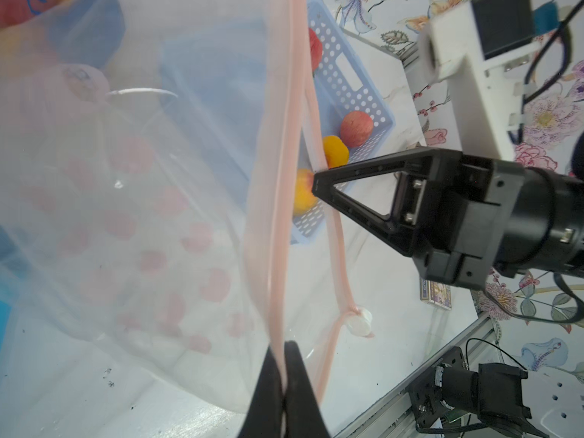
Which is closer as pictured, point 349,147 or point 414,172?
point 414,172

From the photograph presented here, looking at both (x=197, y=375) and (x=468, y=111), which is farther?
(x=197, y=375)

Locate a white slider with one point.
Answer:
[360, 321]

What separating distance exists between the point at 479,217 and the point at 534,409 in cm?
42.7

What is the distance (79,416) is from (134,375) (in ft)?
0.147

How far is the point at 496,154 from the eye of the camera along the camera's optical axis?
0.480 feet

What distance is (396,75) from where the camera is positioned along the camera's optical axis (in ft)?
2.325

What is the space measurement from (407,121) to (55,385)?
0.786 m

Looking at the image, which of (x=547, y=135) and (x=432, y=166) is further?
(x=547, y=135)

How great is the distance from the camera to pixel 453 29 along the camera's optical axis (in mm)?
136

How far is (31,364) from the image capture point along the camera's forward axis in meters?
0.204

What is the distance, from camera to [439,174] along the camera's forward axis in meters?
0.152

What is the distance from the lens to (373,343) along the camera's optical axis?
0.436 m

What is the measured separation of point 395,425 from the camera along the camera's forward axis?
1.395 feet

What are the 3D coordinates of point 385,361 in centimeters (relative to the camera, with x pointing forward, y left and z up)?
(44.4, -15.8, -22.6)

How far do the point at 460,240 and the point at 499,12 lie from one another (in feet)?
0.359

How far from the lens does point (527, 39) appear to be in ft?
0.425

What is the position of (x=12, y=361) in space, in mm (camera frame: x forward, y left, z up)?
(198, 225, -107)
